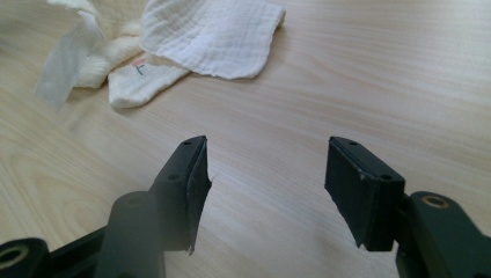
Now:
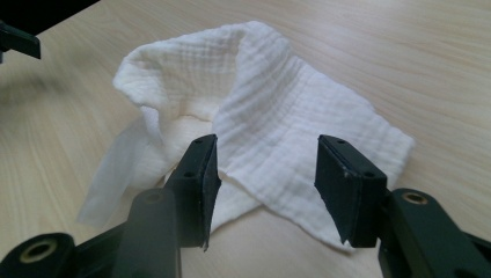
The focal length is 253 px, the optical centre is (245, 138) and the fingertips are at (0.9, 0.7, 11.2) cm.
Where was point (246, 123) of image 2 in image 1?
[167, 20]
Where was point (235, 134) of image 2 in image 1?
[159, 27]
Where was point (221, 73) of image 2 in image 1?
out of view
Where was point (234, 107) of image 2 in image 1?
[155, 6]
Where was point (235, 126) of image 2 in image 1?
[158, 21]
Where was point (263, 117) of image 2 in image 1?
[181, 19]
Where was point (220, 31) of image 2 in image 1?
out of view
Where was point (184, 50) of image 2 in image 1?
out of view
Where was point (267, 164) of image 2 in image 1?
[189, 47]
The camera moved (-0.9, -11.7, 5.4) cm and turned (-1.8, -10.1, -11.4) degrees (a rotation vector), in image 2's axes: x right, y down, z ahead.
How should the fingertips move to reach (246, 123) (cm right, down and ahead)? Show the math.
Match in image 1: (167, 20)
Lens distortion: small
Corrected for the turn = (167, 20) rotated by (1.8, 10.1, 11.4) degrees = (238, 5)
Shift in y = 5 - 123 = -118 px
Pixels from centre = 5 - 138 = -133 px
Depth = (focal length × move down - pixels from centre × move ahead) / shift = (253 × (-11.7) - (-133) × 5.4) / (-118) = (-2960.1 - (-718.2)) / (-118) = -2241.9 / (-118) = 19.0 cm
Right of the camera = (x - centre x) × depth / focal length = (246 - 245) × 19.0 / 253 = 0.1 cm
Down from the camera = (y - centre y) × depth / focal length = (123 - 138) × 19.0 / 253 = -1.1 cm
Offset = (right, down, depth) - fingertips = (0.1, -1.1, 19.0) - (0.9, 0.7, 11.2) = (-0.8, -1.8, 7.8) cm
Between the fingers? no
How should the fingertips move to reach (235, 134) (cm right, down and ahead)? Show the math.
Match in image 1: (159, 27)
Lens distortion: small
Corrected for the turn = (159, 27) rotated by (1.8, 10.1, 11.4) degrees = (229, 11)
Shift in y = 11 - 134 = -123 px
Pixels from centre = 11 - 138 = -127 px
Depth = (focal length × move down - pixels from centre × move ahead) / shift = (253 × (-11.7) - (-127) × 5.4) / (-123) = (-2960.1 - (-685.8)) / (-123) = -2274.3 / (-123) = 18.5 cm
Right of the camera = (x - centre x) × depth / focal length = (235 - 245) × 18.5 / 253 = -0.7 cm
Down from the camera = (y - centre y) × depth / focal length = (134 - 138) × 18.5 / 253 = -0.3 cm
Offset = (right, down, depth) - fingertips = (-0.7, -0.3, 18.5) - (0.9, 0.7, 11.2) = (-1.6, -1.0, 7.3) cm
Between the fingers? no
